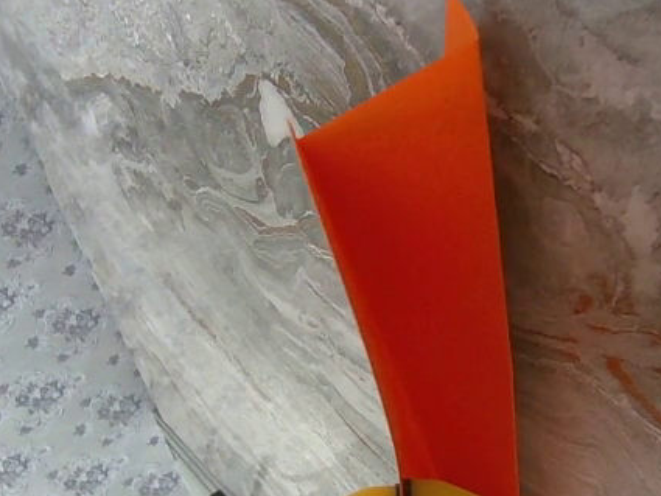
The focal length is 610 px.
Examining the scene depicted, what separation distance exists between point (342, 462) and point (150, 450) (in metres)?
0.588

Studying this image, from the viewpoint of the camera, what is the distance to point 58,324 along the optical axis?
69.0 cm

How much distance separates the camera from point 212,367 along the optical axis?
363 millimetres

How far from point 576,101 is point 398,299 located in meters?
0.048

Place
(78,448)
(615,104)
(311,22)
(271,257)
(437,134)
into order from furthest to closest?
(78,448) > (271,257) > (311,22) > (437,134) > (615,104)

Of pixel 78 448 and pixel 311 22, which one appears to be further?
pixel 78 448

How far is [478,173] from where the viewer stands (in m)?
0.101

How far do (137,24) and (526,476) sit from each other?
19.6 centimetres

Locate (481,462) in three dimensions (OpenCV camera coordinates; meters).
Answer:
(0.032, 0.045, 0.122)

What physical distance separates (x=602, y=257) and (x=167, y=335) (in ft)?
1.266

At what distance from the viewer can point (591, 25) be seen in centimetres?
7.9

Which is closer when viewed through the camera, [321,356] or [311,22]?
[311,22]

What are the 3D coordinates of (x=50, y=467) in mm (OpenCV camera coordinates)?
(-315, 248, 704)

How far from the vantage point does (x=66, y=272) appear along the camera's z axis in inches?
27.12

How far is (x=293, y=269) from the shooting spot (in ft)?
0.654

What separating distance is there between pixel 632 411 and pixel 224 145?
0.150 meters

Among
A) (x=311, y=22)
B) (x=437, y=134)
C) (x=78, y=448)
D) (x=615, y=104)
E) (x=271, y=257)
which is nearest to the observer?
(x=615, y=104)

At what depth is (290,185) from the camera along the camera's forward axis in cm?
17.6

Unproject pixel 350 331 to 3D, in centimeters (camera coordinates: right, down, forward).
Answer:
(0.6, 2.5, 18.2)

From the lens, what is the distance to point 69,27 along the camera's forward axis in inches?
12.08

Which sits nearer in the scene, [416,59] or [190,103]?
[416,59]

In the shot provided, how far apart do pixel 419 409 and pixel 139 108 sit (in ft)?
0.659

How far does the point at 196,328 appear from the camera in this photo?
1.167ft
